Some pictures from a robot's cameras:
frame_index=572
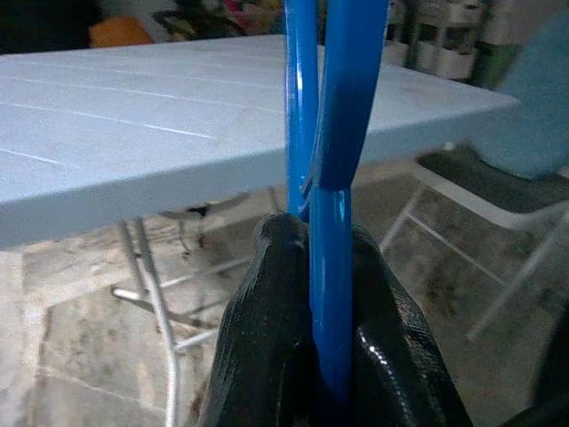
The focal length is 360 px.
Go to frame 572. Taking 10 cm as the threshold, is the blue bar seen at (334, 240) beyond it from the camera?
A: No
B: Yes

A

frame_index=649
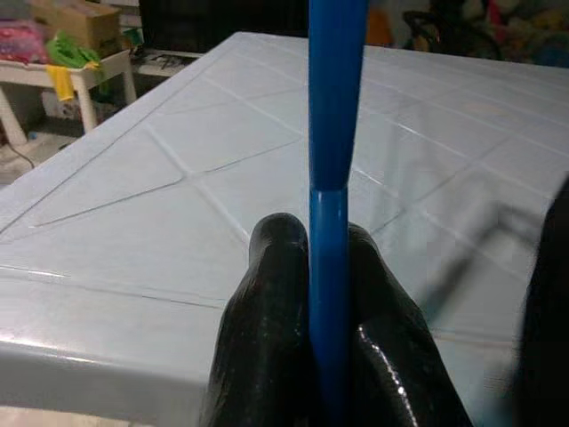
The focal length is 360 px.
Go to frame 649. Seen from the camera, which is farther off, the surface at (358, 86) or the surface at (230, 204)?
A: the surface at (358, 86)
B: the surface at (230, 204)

B

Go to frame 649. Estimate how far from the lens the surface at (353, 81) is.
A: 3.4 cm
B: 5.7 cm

B

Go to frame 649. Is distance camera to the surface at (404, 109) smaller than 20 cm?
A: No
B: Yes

A

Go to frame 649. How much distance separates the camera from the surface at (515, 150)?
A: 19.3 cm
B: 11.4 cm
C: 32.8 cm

C

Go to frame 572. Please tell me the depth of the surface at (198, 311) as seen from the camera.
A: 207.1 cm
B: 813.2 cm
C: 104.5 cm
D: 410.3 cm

C

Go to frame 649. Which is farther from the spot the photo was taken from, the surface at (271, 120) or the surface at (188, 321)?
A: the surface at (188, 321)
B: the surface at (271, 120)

B

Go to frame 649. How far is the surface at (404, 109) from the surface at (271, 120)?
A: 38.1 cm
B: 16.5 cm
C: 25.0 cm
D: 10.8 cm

B

